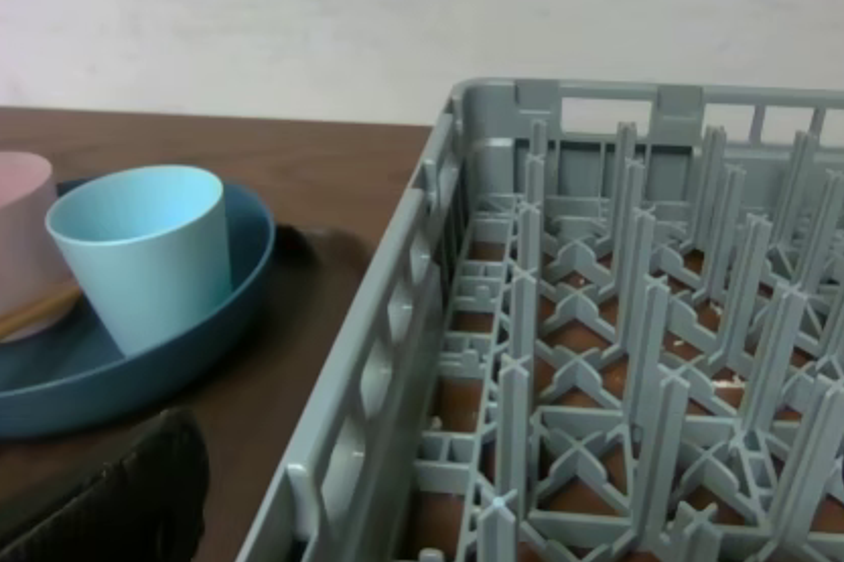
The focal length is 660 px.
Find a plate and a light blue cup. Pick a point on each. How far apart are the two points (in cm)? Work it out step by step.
Plate: at (100, 384), depth: about 28.1 cm
Light blue cup: at (141, 295), depth: about 29.6 cm
Difference in the image plane: about 3.8 cm
Depth difference = 29.6 - 28.1 = 1.5 cm
Distance = sqrt(difference in the image plane^2 + depth difference^2) = sqrt(3.8^2 + 1.5^2) = 4.1 cm
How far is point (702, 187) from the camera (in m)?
0.435
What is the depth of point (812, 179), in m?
0.449
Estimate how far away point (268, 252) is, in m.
0.351
